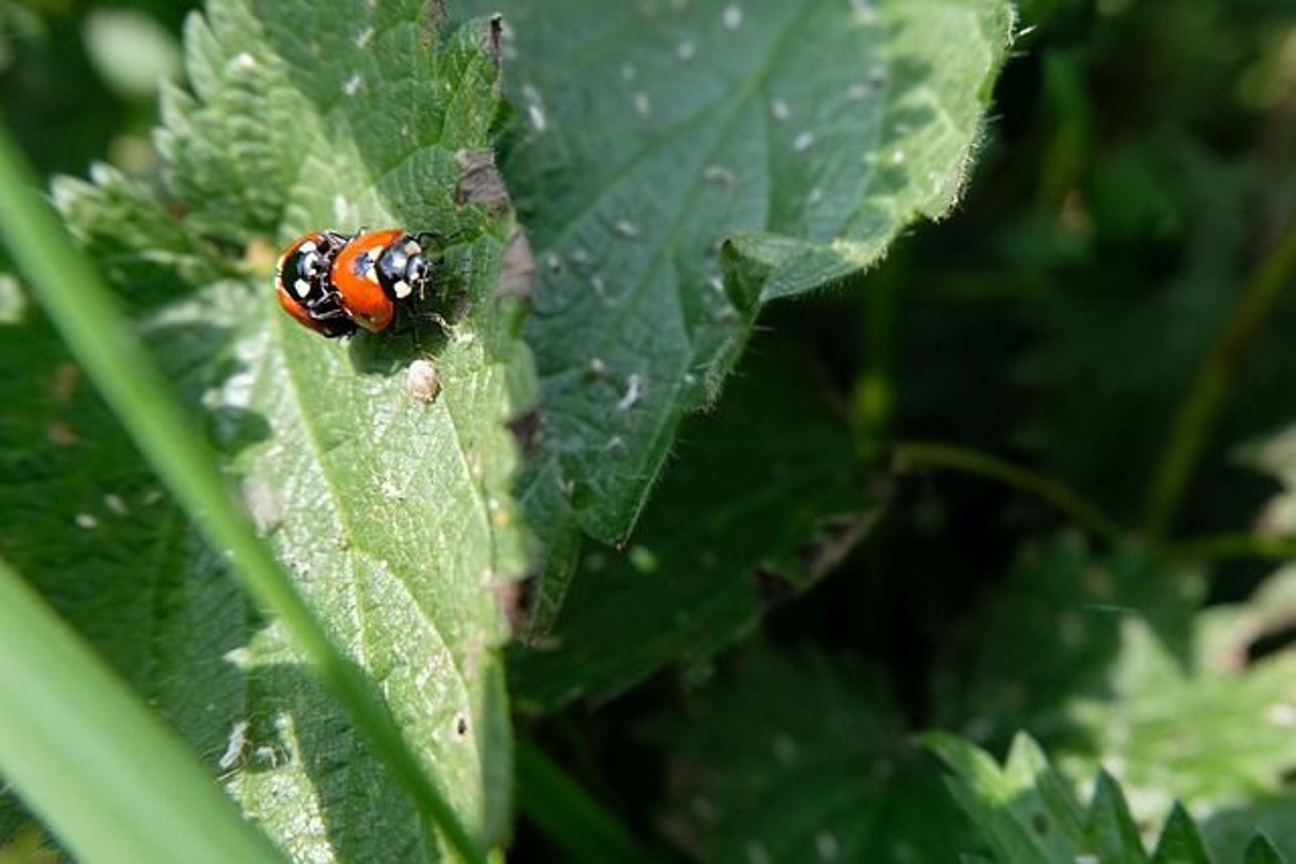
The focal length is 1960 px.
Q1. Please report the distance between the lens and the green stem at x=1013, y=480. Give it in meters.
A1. 0.16 meters

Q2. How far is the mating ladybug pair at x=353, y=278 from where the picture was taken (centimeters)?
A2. 12 centimeters

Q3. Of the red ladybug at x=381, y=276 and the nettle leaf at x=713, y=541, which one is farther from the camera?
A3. the nettle leaf

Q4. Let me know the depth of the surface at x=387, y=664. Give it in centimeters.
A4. 11 centimeters

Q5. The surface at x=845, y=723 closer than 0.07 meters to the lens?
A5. no

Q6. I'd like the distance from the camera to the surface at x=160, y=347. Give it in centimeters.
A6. 13 centimeters

